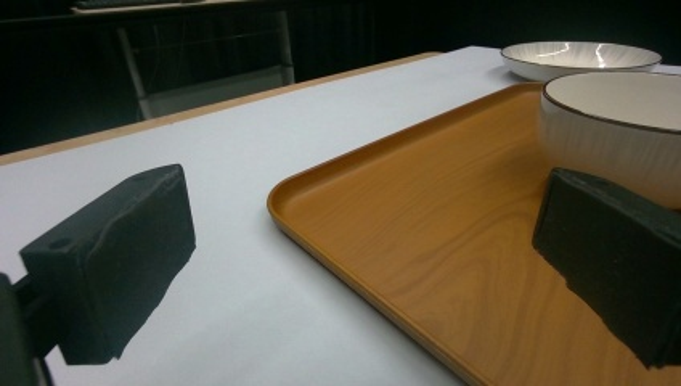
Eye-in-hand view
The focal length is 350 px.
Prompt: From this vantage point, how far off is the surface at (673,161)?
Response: approximately 171mm

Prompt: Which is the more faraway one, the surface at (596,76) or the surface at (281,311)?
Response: the surface at (596,76)

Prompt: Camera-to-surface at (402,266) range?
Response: approximately 181mm

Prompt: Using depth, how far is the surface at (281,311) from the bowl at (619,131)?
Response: approximately 194mm

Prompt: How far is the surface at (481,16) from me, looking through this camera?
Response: approximately 1194mm

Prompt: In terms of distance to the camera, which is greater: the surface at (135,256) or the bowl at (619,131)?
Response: the bowl at (619,131)

